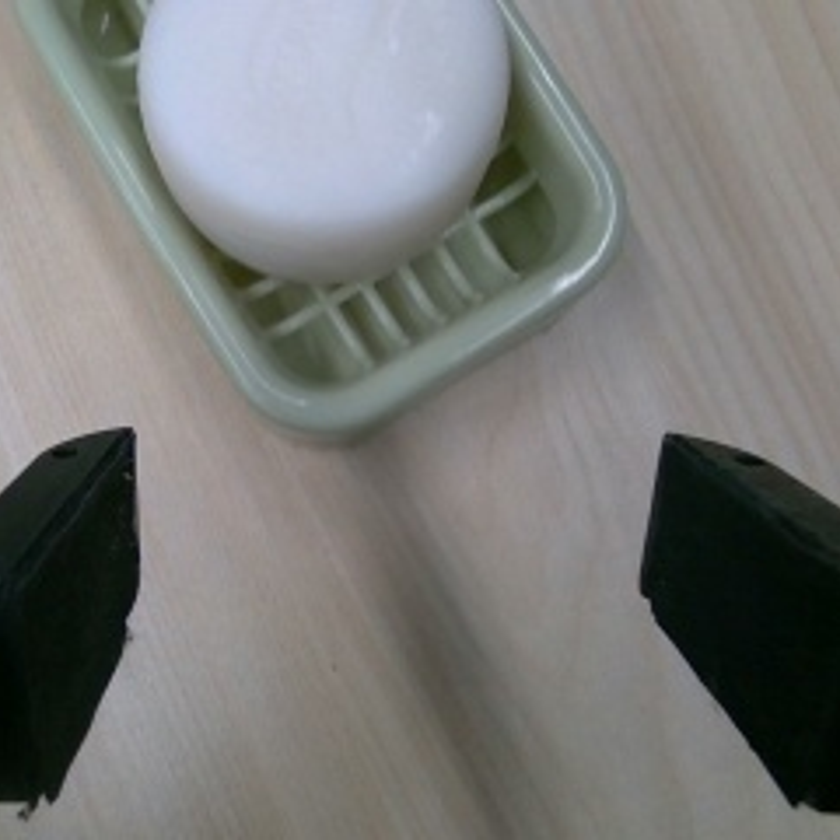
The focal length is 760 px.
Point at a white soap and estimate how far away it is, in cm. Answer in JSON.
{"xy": [320, 103], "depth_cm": 12.3}
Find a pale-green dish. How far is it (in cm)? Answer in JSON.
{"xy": [330, 351], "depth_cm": 16.1}
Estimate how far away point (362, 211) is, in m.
0.123
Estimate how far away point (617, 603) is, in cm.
17.3
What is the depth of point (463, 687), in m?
0.172
